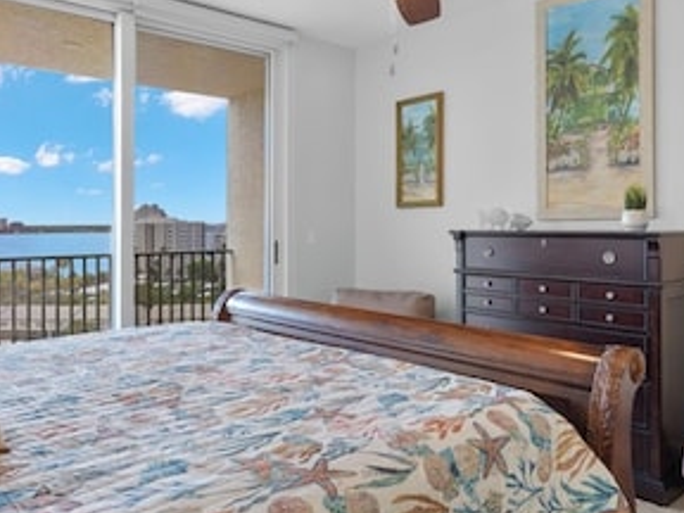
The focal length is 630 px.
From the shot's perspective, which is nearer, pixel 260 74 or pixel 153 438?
pixel 153 438

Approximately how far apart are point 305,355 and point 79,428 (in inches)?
30.7

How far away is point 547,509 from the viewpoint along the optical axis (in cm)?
138

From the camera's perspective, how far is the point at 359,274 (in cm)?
501

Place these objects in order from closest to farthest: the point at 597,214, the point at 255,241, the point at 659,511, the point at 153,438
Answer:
1. the point at 153,438
2. the point at 659,511
3. the point at 597,214
4. the point at 255,241

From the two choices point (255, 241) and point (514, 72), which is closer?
point (514, 72)

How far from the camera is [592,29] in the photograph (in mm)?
3337

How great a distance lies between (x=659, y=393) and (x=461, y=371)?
4.72 ft

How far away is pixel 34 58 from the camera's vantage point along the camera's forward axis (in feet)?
13.8

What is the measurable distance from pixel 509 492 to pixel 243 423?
0.59 m

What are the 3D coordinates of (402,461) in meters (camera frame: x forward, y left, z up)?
(1.19, -0.12, -0.38)

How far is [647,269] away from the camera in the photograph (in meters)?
2.73

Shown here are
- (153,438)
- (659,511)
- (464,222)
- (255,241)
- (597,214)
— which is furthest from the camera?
(255,241)

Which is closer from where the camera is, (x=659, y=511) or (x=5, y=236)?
(x=659, y=511)

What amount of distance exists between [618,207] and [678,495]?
1.44m

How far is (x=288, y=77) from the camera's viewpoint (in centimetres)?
456

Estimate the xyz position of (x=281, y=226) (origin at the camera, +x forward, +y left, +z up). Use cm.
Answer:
(462, 42, 22)

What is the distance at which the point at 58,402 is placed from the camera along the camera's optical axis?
5.35 ft

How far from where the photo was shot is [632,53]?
316 centimetres

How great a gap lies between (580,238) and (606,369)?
1652 millimetres

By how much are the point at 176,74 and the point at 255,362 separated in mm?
3282

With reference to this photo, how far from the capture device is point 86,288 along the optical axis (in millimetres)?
5167

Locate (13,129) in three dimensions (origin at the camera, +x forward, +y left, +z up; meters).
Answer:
(4.27, 2.17, 0.85)
